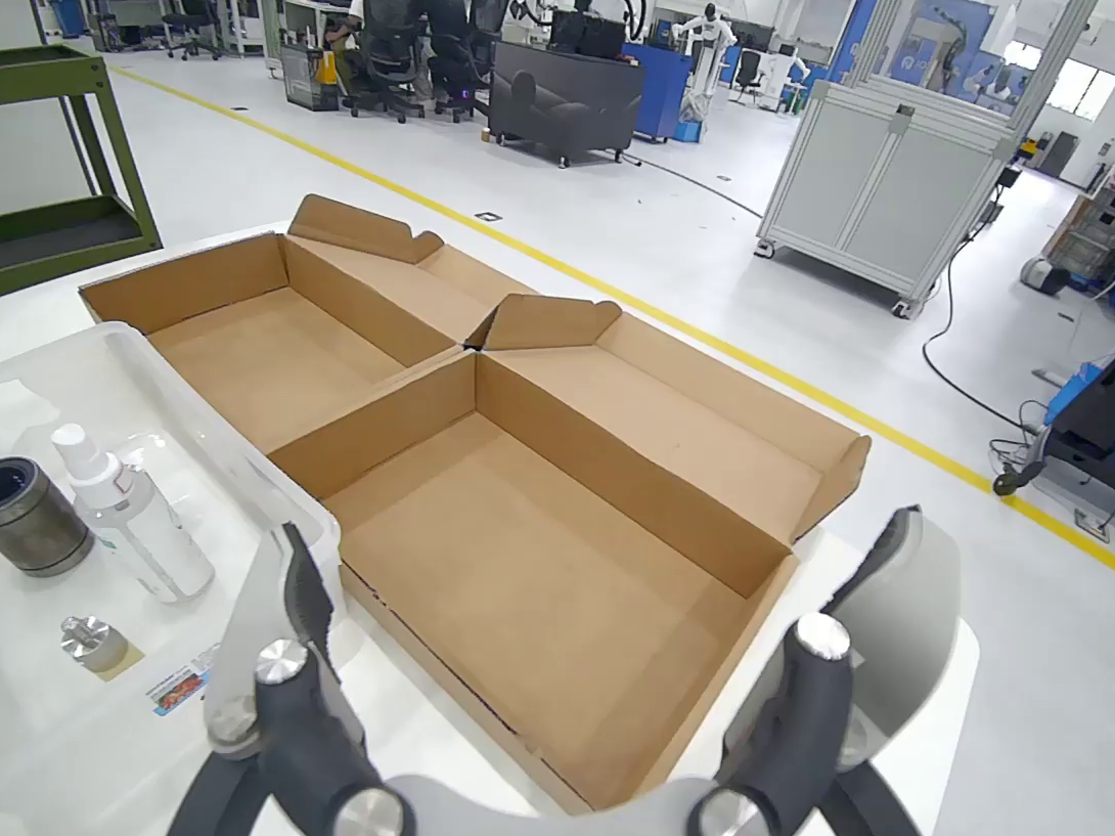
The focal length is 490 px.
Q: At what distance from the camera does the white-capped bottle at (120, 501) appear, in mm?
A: 260mm.
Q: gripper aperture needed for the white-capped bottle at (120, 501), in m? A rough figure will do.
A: 0.04m.
